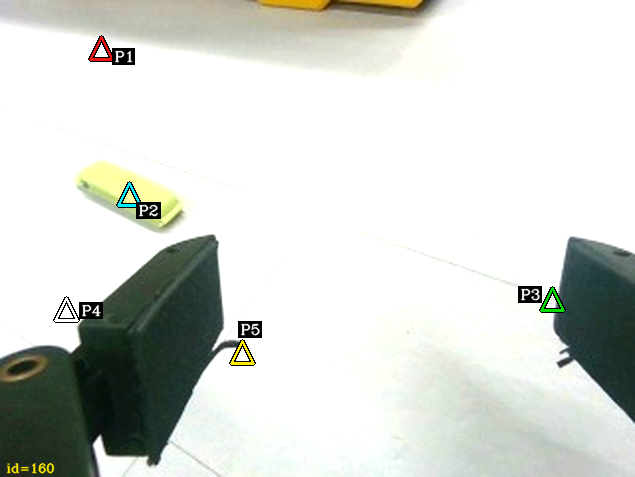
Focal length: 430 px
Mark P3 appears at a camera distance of 0.13 meters.
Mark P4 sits 0.17 meters from the camera.
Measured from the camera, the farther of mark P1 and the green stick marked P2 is mark P1.
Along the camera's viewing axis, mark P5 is 0.14 meters out.
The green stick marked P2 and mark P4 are 0.05 meters apart.
